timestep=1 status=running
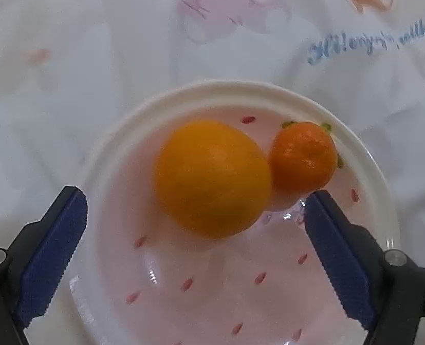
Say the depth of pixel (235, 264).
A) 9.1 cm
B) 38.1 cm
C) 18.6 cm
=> C
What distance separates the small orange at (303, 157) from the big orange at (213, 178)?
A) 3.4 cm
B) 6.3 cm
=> B
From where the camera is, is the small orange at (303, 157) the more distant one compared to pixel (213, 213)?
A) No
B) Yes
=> B
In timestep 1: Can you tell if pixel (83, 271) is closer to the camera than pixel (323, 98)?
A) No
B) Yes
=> B
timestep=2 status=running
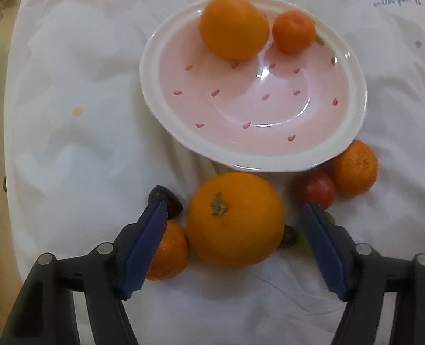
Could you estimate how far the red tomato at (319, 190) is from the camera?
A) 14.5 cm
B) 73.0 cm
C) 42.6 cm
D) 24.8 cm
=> A
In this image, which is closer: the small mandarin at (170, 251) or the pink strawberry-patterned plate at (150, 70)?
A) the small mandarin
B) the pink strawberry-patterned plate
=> A
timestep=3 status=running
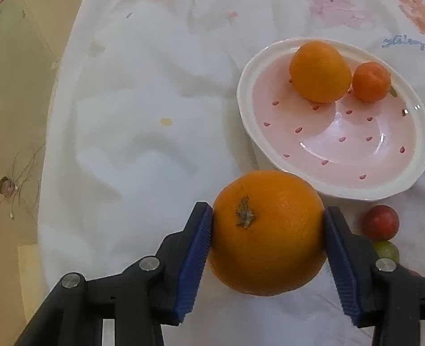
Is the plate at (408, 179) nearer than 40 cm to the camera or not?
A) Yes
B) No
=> A
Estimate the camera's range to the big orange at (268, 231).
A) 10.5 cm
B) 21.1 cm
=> A
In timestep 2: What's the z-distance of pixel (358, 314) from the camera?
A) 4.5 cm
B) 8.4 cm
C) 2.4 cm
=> A
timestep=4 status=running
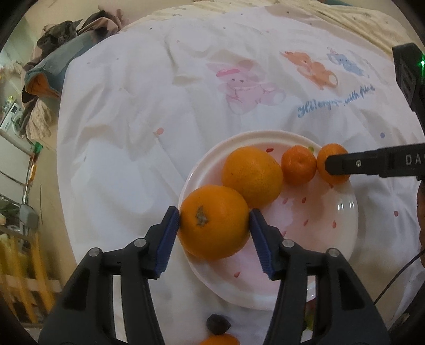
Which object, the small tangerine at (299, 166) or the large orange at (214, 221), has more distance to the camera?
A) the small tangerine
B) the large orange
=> A
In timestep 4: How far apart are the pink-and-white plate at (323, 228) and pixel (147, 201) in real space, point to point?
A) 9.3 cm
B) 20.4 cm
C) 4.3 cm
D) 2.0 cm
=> B
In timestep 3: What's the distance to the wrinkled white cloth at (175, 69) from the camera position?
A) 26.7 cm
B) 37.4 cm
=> A
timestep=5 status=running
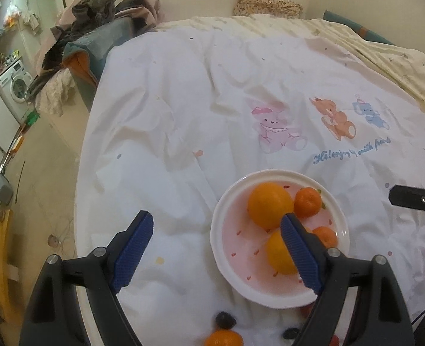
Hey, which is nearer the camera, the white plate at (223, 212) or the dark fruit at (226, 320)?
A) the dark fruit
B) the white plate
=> A
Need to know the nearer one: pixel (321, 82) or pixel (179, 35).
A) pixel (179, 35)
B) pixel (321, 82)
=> B
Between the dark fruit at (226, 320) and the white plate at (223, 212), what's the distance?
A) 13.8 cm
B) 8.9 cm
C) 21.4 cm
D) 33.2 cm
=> A
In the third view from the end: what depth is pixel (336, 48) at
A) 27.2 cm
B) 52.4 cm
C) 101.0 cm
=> A
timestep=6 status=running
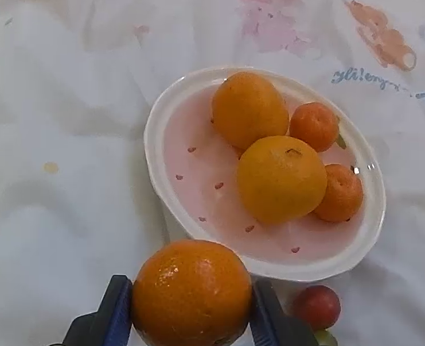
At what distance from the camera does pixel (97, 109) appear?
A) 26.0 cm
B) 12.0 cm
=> A
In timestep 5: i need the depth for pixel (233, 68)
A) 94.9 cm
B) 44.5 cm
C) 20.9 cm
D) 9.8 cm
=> B
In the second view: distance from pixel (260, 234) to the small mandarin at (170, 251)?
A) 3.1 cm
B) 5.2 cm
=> B
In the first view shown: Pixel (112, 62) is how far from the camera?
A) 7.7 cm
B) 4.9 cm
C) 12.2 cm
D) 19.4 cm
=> D
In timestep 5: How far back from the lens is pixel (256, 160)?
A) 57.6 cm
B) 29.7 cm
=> B
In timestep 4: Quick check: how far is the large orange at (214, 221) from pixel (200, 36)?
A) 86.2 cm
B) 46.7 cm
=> B
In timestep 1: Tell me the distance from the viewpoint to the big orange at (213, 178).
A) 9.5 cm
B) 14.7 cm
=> B
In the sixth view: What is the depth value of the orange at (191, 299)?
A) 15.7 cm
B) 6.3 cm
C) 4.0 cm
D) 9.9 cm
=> D
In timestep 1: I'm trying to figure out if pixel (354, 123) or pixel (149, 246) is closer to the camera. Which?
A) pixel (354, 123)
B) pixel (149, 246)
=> B
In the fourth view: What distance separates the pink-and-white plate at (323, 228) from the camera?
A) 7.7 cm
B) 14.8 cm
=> B
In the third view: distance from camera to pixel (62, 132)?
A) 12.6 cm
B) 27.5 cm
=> B
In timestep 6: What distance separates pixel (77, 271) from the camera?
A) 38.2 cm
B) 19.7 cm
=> B
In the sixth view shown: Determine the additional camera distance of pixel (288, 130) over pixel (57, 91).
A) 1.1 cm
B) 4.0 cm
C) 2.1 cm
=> B
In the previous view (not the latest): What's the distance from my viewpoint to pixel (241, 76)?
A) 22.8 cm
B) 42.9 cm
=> B
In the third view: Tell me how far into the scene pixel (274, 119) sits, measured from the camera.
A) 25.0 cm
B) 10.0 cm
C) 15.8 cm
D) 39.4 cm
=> A
